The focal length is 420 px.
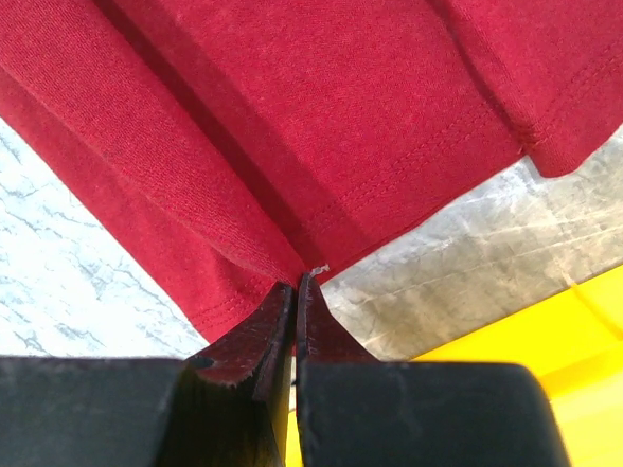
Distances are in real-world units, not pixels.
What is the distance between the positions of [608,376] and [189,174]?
0.15m

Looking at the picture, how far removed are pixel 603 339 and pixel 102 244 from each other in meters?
0.20

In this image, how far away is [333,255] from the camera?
177 mm

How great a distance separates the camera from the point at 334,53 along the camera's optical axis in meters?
0.15

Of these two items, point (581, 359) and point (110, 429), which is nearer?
point (110, 429)

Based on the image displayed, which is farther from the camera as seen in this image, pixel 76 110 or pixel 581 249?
pixel 581 249

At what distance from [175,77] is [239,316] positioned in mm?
103

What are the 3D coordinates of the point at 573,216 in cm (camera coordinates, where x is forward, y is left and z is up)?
(17.1, -10.8, 0.7)

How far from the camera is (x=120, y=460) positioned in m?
0.03

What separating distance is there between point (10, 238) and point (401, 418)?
0.21m

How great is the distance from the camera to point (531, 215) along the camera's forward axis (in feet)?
0.56

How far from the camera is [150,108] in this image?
0.474 ft

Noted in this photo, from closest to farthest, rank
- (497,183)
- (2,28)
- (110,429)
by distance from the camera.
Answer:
(110,429)
(2,28)
(497,183)

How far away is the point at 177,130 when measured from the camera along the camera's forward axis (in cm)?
14.8

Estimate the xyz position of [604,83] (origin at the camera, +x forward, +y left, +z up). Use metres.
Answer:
(0.139, -0.099, 0.051)

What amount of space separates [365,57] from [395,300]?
0.10 metres

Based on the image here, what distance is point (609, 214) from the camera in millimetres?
170

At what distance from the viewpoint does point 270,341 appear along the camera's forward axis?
0.290 feet

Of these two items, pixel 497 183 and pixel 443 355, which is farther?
pixel 443 355

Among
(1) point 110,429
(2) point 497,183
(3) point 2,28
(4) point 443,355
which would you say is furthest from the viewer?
(4) point 443,355

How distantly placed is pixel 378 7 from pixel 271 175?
0.07 meters

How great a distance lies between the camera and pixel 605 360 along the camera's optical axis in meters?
0.13

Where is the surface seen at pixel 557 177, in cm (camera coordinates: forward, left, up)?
(14.9, -8.9, 2.0)
